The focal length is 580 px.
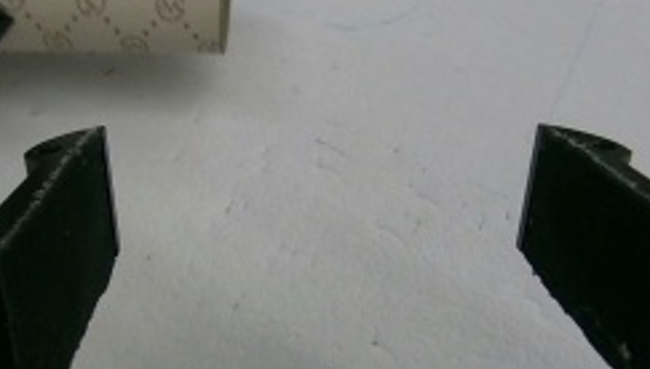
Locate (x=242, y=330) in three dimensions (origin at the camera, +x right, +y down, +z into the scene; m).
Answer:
(-0.022, 0.038, 0.149)

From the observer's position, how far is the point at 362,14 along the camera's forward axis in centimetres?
25.6

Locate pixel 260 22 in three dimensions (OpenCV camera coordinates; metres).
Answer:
(-0.027, -0.068, 0.244)

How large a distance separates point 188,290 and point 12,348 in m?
0.090

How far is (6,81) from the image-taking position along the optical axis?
20.1 cm

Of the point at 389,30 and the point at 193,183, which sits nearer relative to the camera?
the point at 193,183

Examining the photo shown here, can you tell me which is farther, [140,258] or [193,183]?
[193,183]

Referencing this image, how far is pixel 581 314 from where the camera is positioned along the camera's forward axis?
96 mm

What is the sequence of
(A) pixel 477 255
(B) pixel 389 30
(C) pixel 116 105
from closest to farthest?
(A) pixel 477 255 → (C) pixel 116 105 → (B) pixel 389 30

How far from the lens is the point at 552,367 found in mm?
153

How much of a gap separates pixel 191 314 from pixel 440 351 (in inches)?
2.56

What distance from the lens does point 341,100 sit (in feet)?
0.708

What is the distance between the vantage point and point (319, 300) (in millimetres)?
158

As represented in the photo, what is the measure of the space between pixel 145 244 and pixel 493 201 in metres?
0.109

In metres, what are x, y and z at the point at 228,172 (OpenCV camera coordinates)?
(-0.031, -0.004, 0.185)

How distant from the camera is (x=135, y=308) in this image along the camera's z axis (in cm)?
14.9

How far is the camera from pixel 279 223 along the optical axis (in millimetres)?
174

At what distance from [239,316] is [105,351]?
35 millimetres

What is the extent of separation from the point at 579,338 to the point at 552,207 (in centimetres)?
7.2

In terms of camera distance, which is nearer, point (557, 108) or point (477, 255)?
point (477, 255)

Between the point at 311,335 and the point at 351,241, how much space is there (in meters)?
0.033

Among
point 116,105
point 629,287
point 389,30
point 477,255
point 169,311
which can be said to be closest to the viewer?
point 629,287

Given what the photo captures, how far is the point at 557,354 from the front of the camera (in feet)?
0.510
